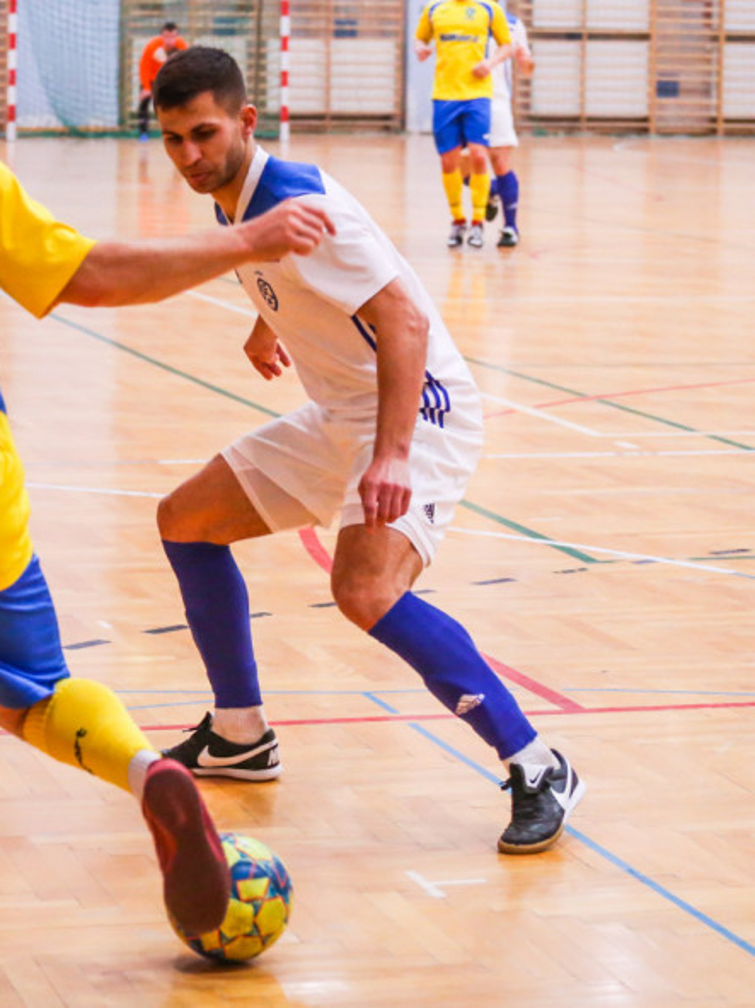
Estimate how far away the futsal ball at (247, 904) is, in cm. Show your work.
Opposite edges: (261, 842), (219, 963)
True span ≈ 21.0 cm
Span in the image = √((261 - 219)² + (963 - 842)²) = 128 px
Focal length ≈ 2060 px
Depth = focal length · true span / span in the image = 2060 · 21.0 / 128 = 338.0 cm
